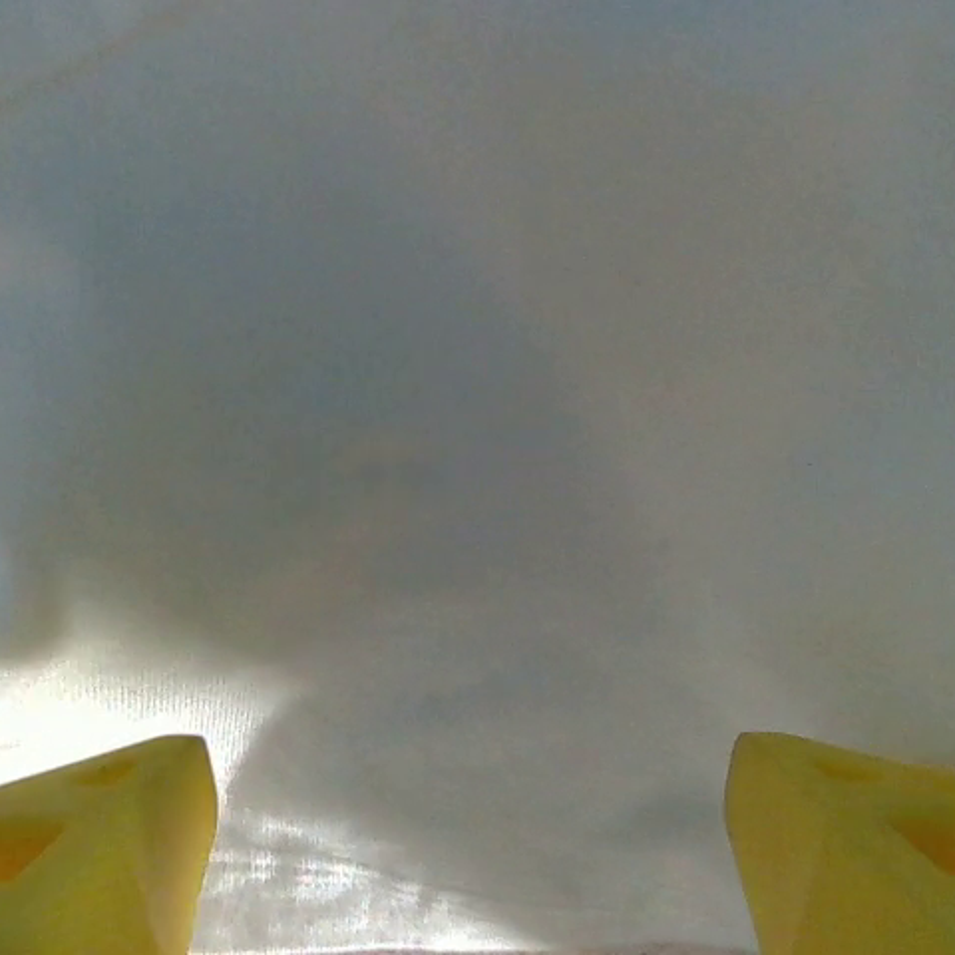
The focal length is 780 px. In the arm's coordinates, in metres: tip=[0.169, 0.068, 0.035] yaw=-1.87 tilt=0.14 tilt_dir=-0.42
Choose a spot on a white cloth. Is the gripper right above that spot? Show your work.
White cloth: at (456, 398)
Where the gripper would land: (466, 658)
Error right in the image ~ -0.001 m
Error up in the image ~ 0.041 m
Image right, in the arm's axes = (cos(yaw), sin(yaw)) = (cos(-1.87), sin(-1.87)) = (-0.295, -0.956)
Image up, in the arm's axes = (-sin(yaw), cos(yaw)) = (0.956, -0.295)
Move = error right * image right + error up * image up = -0.001 * (-0.295, -0.956) + 0.041 * (0.956, -0.295) = (0.039, -0.011) m
Target = tip + move = (0.169, 0.068) + (0.039, -0.011) = (0.208, 0.057) m
Distance to move = sqrt(0.039**2 + (-0.011)**2) = 0.041 m
Lined up (within 0.02 m)? 0.041 >= 0.02, so no
